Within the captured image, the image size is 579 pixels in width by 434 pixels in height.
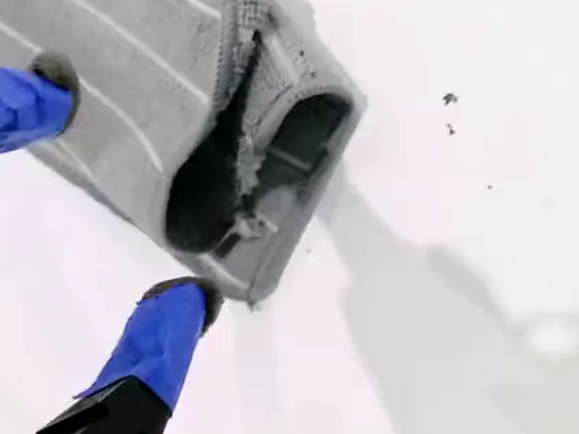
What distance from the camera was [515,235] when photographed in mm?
186

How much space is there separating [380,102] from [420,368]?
87 millimetres

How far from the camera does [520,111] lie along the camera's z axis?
0.582 ft

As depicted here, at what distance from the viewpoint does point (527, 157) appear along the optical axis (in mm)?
179

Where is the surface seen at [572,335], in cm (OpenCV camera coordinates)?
(8.1, 3.4, 18.6)

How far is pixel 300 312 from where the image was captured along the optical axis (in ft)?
0.725

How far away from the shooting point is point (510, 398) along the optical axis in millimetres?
198

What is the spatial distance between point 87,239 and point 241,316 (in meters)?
0.077

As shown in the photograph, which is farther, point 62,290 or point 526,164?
point 62,290

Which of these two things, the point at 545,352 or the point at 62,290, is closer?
the point at 545,352

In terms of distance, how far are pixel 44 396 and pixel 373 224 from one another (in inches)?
7.58

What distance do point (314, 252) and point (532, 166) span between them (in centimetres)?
7.3

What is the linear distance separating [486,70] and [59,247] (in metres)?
0.186

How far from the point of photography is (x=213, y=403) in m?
0.249

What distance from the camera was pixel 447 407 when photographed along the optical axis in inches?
8.14

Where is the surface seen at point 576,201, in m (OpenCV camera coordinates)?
(0.078, -0.004, 0.177)

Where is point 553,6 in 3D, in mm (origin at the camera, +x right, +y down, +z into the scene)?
(68, -55, 168)

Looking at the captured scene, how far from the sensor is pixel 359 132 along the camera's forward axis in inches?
7.79

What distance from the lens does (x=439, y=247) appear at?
196 millimetres

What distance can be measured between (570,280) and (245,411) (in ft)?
0.418
